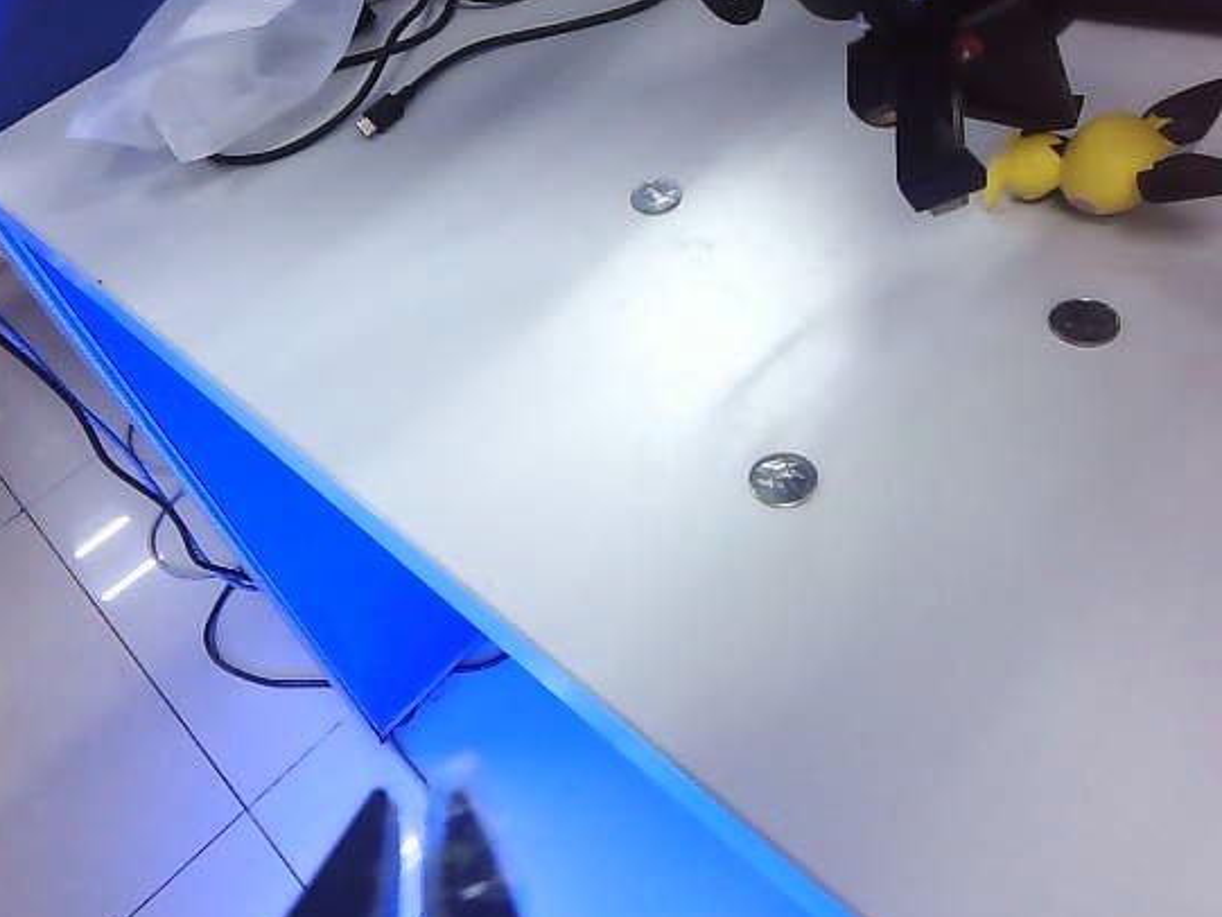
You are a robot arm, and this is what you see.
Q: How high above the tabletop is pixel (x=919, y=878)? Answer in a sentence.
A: Its height is 0.0 cm.
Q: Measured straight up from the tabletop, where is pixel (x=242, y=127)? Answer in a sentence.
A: Its height is 1.6 cm.
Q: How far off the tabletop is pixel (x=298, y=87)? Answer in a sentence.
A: Its height is 1.9 cm.
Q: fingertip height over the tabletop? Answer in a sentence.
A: I'd estimate 15.5 cm.
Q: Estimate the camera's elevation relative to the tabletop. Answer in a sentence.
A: The camera is at 24.7 cm.
